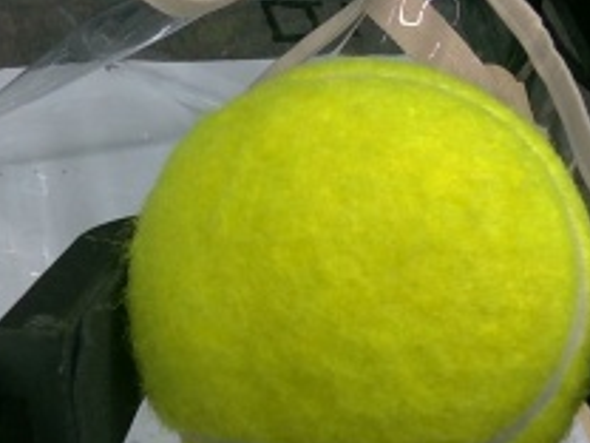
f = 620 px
Query: What is the depth value of pixel column 557, row 38?
Result: 155.2 centimetres or so.
Query: What's the distance from my viewpoint to pixel column 500, row 194?
Result: Roughly 7.3 centimetres.
Query: Find the depth of the tennis ball at column 364, row 293. Don't guess: give "n/a" if it isn't shown.
Result: I'd say 6.8 centimetres.
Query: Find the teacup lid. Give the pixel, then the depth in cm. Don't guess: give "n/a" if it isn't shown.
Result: n/a
